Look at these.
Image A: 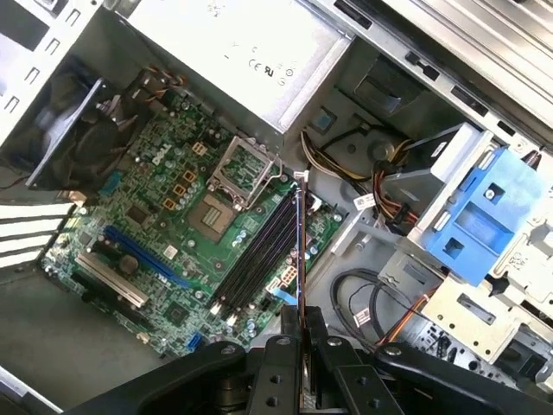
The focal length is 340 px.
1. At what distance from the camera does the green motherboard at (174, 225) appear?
roughly 37.1 cm
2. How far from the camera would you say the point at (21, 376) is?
roughly 25.4 cm
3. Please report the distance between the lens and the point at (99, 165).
roughly 29.7 cm
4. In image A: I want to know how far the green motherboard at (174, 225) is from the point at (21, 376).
roughly 17.9 cm
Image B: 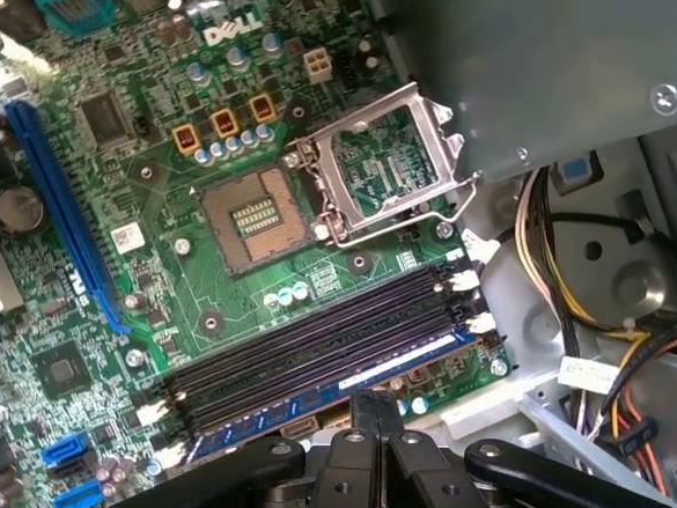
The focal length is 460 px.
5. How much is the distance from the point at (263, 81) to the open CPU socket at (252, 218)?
roughly 6.3 cm
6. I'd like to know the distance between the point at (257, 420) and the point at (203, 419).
roughly 3.1 cm
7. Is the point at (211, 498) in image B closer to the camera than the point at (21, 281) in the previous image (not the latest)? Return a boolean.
true
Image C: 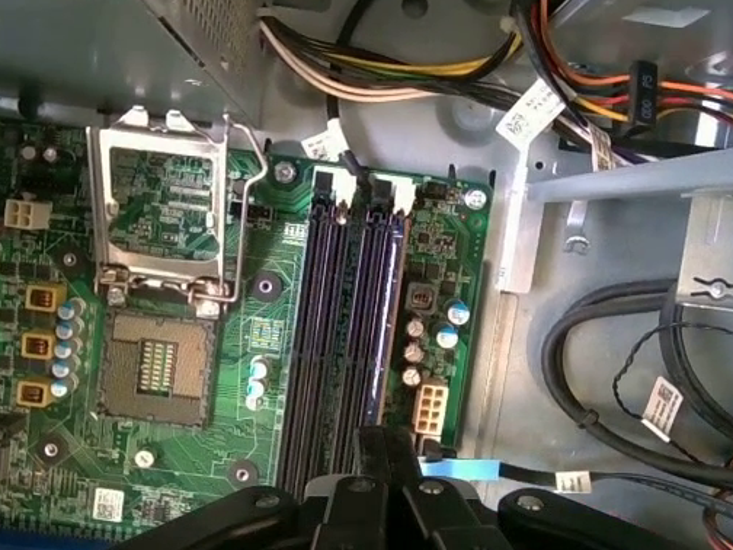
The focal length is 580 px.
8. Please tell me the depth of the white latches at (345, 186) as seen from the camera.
roughly 19.8 cm
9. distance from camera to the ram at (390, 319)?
roughly 19.8 cm
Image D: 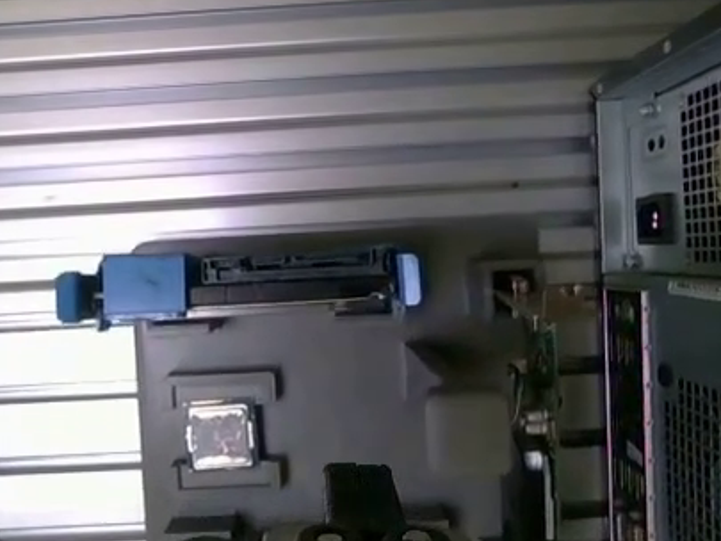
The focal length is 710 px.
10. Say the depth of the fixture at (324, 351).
roughly 37.0 cm
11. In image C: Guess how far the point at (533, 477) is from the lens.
roughly 23.2 cm
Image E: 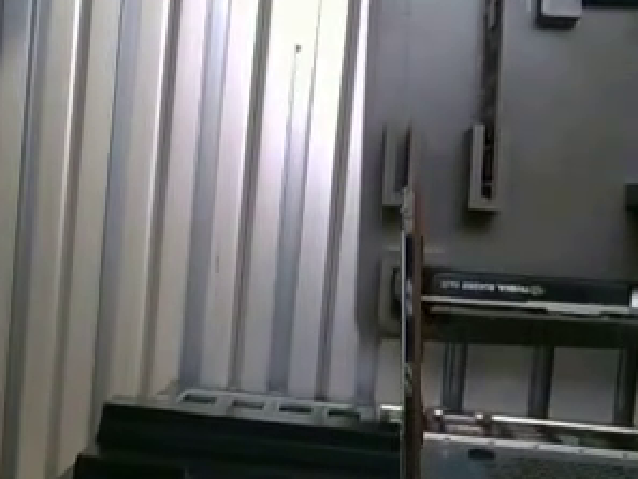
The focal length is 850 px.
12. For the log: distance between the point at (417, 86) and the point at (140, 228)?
roughly 13.7 cm
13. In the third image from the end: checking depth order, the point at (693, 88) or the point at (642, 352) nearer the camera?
the point at (693, 88)
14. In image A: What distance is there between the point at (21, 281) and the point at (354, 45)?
roughly 38.1 cm
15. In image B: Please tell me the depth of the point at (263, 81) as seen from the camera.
roughly 21.2 cm
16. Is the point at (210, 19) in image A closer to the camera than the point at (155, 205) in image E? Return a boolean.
true
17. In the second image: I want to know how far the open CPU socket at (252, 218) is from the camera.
roughly 21.3 cm
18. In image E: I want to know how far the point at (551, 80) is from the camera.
roughly 36.7 cm
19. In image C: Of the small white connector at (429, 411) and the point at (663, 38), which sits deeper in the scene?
the small white connector at (429, 411)
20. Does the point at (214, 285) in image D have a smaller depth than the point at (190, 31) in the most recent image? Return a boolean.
true
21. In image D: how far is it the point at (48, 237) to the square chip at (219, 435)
roughly 14.1 cm
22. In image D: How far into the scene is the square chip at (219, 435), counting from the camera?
roughly 35.7 cm
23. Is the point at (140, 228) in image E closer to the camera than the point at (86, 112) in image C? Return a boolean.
false
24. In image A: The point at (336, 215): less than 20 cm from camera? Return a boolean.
false
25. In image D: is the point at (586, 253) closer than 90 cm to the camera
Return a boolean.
true
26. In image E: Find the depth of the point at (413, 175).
roughly 36.4 cm
